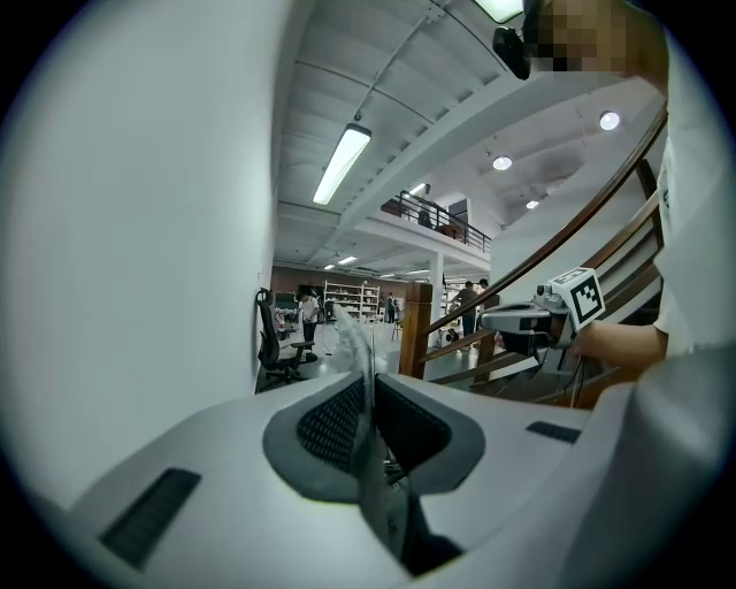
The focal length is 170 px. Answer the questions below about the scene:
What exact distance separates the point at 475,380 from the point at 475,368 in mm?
1591

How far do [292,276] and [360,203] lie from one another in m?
4.469

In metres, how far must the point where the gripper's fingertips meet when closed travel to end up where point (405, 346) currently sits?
1.297

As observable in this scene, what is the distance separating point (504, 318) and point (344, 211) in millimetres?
3021

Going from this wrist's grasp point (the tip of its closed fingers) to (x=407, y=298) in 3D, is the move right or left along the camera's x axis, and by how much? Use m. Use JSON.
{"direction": "right", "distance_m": 0.314}

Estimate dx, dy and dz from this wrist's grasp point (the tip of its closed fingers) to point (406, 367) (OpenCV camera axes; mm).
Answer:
(303, 555, 1166)

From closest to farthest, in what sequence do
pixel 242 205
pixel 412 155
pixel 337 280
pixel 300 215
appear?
pixel 242 205, pixel 412 155, pixel 300 215, pixel 337 280

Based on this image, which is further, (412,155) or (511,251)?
(511,251)

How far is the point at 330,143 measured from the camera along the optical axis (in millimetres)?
1334

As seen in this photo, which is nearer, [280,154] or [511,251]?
[280,154]

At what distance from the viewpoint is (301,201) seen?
8.268 feet

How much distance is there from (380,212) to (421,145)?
6.725 ft

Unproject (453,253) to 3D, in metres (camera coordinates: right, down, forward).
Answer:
(2.306, -0.973, 4.281)

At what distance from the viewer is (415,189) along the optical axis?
463.3cm

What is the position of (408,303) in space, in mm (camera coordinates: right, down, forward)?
(329, 102, 1335)

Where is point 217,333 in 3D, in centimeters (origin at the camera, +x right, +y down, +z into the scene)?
(-64.1, 18.5, 60.1)

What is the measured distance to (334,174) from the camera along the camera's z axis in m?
1.374

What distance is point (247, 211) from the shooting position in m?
0.875

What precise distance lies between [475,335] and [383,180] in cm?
173.3

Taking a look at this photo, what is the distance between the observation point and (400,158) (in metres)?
1.426

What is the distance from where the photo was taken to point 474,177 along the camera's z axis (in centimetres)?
452.8

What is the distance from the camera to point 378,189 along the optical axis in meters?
1.790

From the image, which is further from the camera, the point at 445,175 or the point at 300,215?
the point at 445,175

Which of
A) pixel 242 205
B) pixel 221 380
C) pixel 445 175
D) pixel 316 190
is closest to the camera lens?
pixel 221 380

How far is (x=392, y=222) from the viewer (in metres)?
3.337

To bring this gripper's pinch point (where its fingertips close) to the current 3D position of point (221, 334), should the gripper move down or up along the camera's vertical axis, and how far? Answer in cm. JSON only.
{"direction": "down", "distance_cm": 14.8}

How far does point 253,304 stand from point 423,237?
141.34 inches
